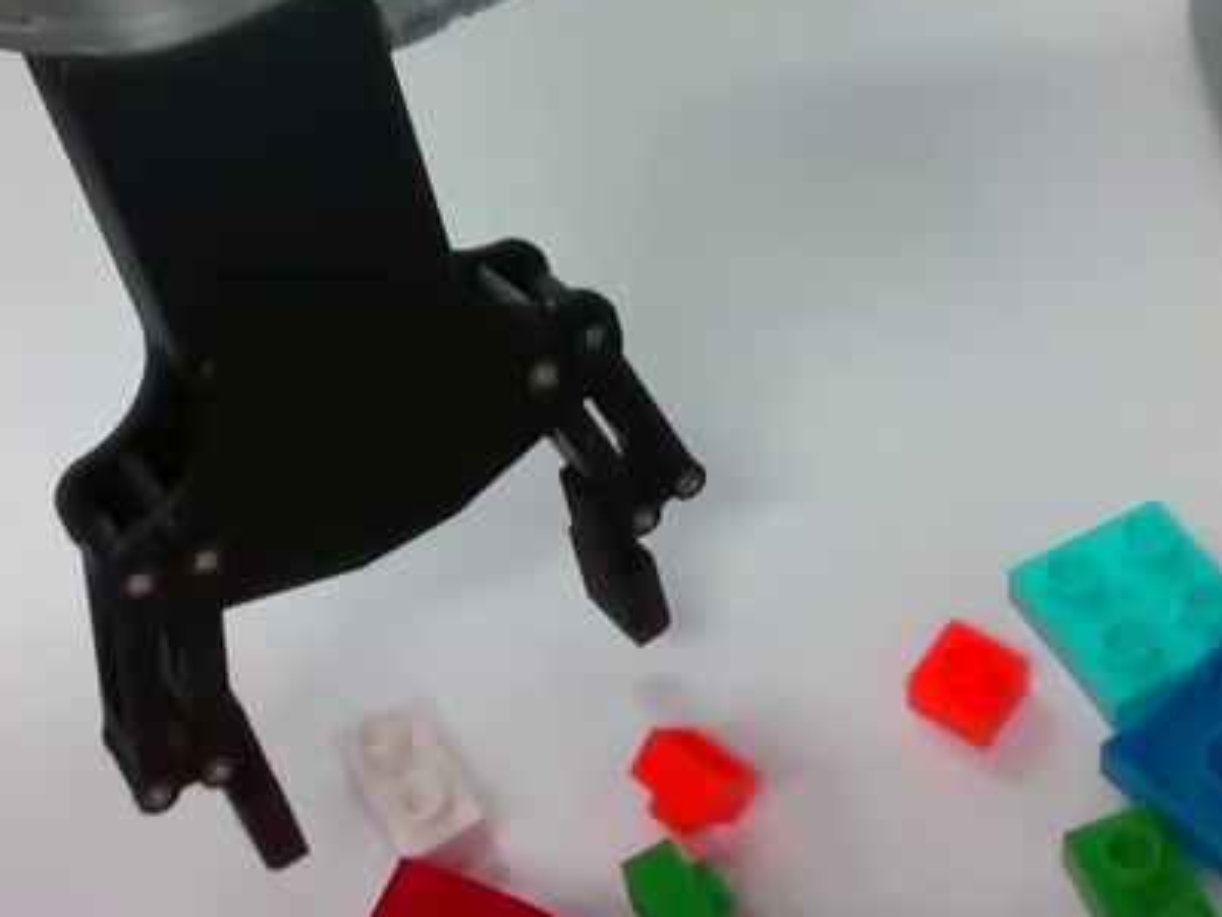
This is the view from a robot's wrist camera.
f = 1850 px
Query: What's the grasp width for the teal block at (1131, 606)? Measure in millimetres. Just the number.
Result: 31
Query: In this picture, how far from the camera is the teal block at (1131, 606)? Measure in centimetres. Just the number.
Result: 32.1
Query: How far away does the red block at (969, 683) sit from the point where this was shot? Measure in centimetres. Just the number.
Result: 31.9
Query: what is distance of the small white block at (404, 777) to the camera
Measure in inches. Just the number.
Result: 13.3
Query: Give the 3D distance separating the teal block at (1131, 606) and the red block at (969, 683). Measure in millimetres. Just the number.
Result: 31
